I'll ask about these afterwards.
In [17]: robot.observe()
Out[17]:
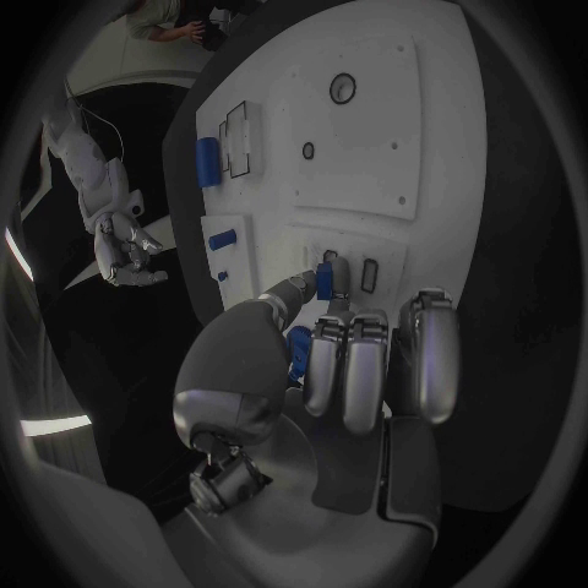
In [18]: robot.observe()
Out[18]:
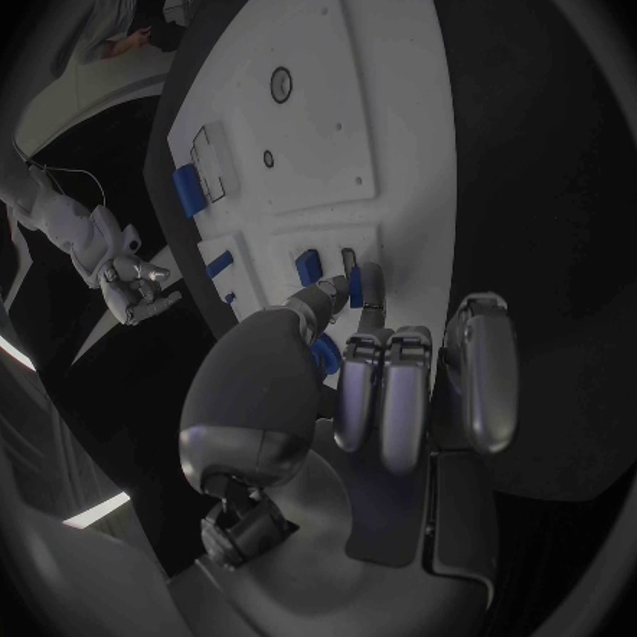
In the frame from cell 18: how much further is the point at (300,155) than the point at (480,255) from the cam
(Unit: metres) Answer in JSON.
{"value_m": 0.026}
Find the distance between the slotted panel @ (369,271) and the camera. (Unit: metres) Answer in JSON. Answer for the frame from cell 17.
{"value_m": 0.127}
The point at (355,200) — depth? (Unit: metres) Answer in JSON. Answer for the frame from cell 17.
{"value_m": 0.113}
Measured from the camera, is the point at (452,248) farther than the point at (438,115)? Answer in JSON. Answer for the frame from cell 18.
{"value": true}
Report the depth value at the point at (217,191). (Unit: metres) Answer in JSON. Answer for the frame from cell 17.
{"value_m": 0.235}
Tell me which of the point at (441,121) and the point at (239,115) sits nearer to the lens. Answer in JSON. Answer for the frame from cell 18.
{"value": "point at (441,121)"}
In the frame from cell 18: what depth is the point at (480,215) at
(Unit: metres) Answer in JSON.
{"value_m": 0.084}
